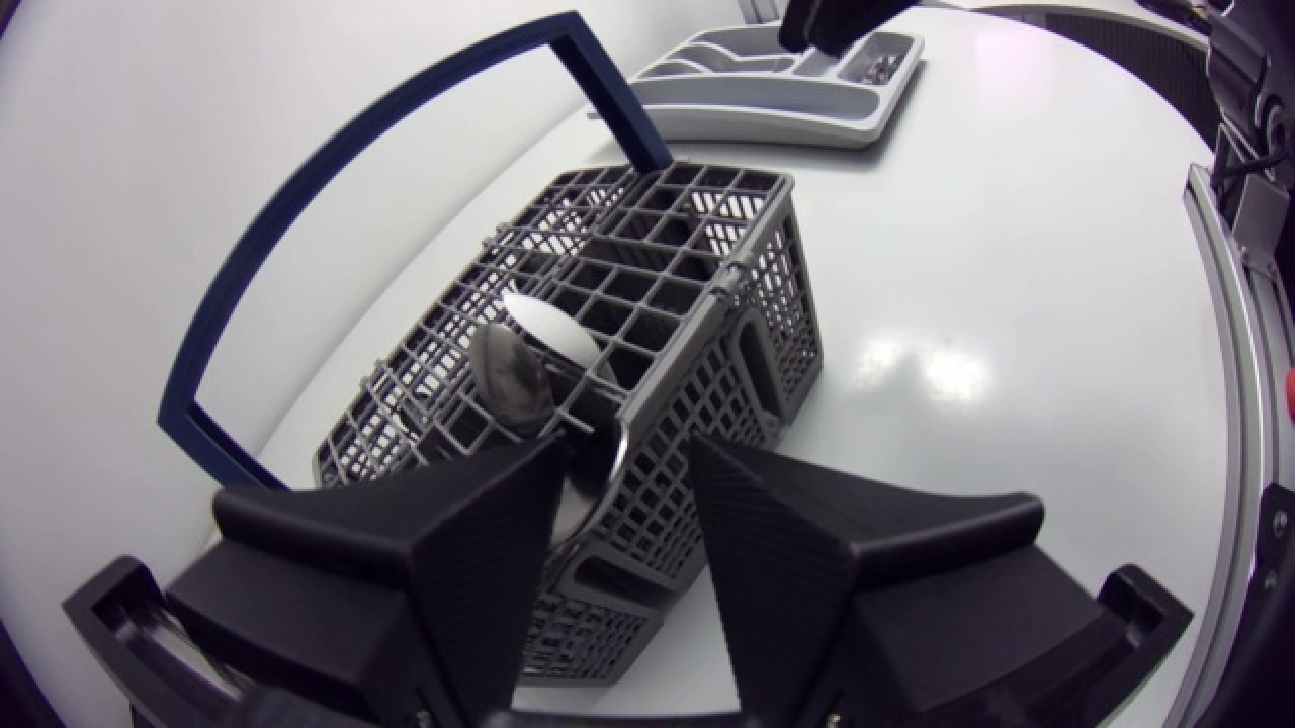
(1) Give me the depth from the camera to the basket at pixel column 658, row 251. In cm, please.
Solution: 16.9 cm.
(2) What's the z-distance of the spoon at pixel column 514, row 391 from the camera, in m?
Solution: 0.129 m.
